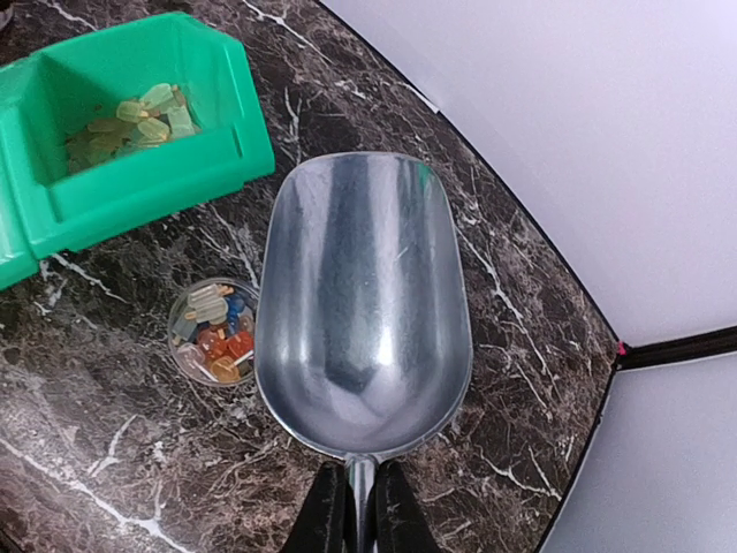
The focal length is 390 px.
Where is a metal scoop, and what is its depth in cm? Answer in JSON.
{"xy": [364, 354], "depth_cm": 10.3}
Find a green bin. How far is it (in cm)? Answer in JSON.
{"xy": [70, 83], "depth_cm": 20.7}
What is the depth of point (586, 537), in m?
0.408
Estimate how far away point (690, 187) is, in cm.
37.3
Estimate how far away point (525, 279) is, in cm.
51.3
